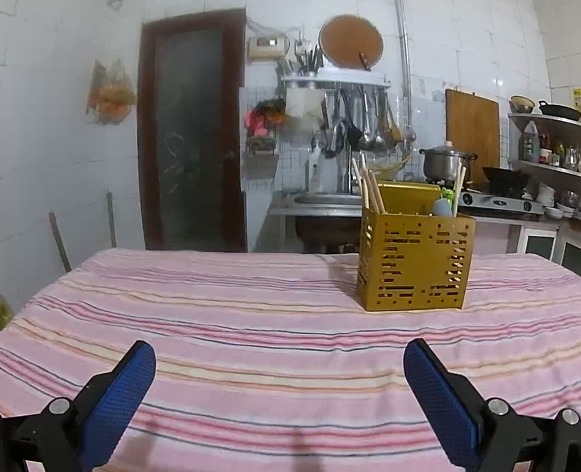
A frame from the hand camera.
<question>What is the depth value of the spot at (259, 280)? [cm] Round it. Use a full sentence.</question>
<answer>The camera is separated from the spot at (259, 280) by 46 centimeters.</answer>
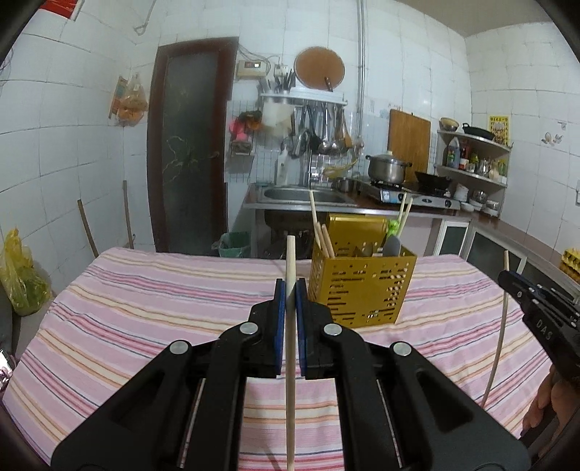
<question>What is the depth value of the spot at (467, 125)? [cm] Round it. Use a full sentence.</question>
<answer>The camera is separated from the spot at (467, 125) by 127 centimeters.</answer>
